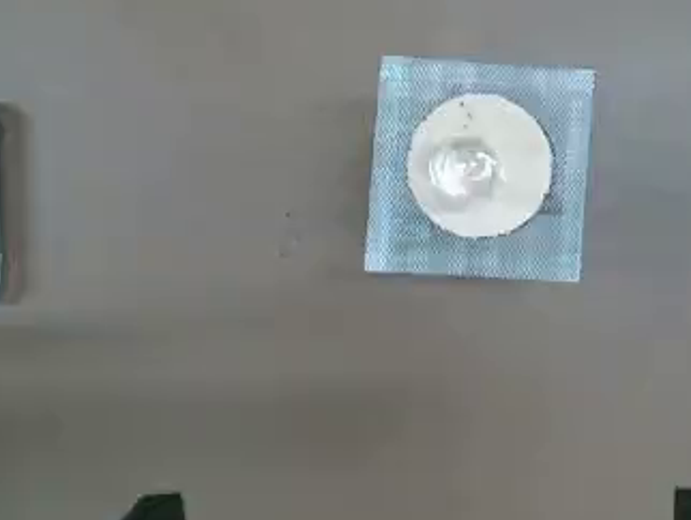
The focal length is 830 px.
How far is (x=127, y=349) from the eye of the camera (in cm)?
65.2

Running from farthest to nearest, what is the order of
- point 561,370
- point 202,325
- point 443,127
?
1. point 202,325
2. point 561,370
3. point 443,127

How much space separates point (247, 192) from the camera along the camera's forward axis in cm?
62.7

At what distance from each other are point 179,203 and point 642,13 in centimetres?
36.7

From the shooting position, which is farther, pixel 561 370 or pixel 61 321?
pixel 61 321

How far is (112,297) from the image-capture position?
2.133ft

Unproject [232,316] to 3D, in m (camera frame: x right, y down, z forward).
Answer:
(-0.080, 0.041, 0.637)

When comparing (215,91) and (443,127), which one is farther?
(215,91)

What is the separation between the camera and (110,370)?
2.150 ft

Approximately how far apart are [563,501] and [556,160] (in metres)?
0.279

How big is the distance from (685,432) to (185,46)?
46.5 cm

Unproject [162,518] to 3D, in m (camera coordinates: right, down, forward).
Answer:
(-0.029, 0.042, 0.145)

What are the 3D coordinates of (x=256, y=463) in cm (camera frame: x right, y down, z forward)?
(-6.3, 14.9, 64.4)

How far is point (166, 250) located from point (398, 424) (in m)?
0.213

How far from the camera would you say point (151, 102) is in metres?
0.633

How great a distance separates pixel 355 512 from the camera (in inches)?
25.04

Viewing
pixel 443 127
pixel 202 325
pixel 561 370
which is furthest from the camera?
pixel 202 325

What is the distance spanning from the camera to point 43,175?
2.133 feet

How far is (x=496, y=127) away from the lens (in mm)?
468

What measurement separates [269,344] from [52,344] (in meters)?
0.161

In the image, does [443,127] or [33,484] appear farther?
[33,484]

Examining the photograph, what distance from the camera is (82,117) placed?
25.27 inches

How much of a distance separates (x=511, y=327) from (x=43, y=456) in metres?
0.360
